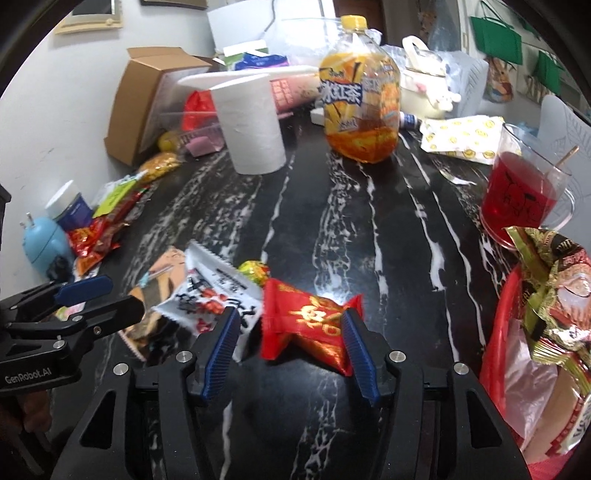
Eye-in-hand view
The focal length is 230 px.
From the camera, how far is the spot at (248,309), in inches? 5.6
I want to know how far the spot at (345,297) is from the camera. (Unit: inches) 6.4
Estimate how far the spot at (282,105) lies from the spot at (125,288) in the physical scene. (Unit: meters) 0.452
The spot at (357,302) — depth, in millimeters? 143
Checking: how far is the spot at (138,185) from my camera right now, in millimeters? 320
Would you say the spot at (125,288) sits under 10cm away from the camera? No
